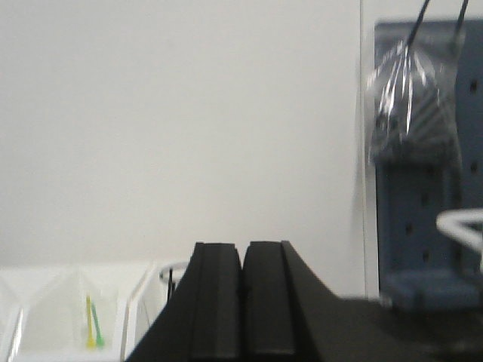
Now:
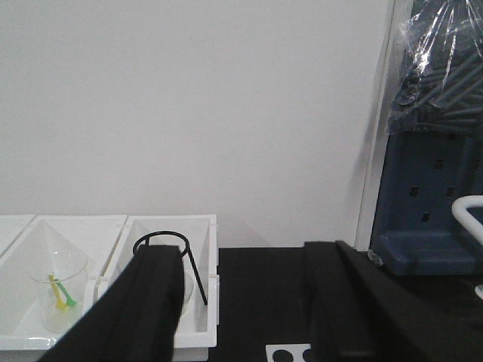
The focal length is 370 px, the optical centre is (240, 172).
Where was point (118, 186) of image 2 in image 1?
[140, 236]
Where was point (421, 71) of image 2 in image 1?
[388, 113]
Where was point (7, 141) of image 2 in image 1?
[49, 199]
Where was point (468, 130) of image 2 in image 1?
[440, 159]
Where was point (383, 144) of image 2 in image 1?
[372, 183]
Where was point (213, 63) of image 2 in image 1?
[221, 124]
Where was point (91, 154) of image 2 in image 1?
[119, 207]
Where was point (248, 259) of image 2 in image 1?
hidden
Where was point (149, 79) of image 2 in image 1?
[169, 140]
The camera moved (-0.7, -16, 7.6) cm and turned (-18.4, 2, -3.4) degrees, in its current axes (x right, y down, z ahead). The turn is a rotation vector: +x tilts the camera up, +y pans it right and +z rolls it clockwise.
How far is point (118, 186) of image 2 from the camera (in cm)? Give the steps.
In image 1: (140, 236)
Lens distortion: small
Corrected for the turn = (140, 236) rotated by (18.4, -2, 3.4) degrees = (126, 110)
Shift in y = 110 - 186 = -76 px
Pixels from centre = 110 - 172 = -62 px
Depth = (focal length · move down - pixels from centre · move ahead) / shift = (370 · (-16) - (-62) · 7.6) / (-76) = (-5920 - (-471.2)) / (-76) = -5448.8 / (-76) = 71.7 cm
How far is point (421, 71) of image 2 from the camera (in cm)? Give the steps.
In image 1: (388, 113)
Lens distortion: small
Corrected for the turn = (388, 113) rotated by (18.4, -2, 3.4) degrees = (395, -8)
Shift in y = -8 - 71 = -79 px
Pixels from centre = -8 - 172 = -180 px
Depth = (focal length · move down - pixels from centre · move ahead) / shift = (370 · (-16) - (-180) · 7.6) / (-79) = (-5920 - (-1368)) / (-79) = -4552 / (-79) = 57.6 cm
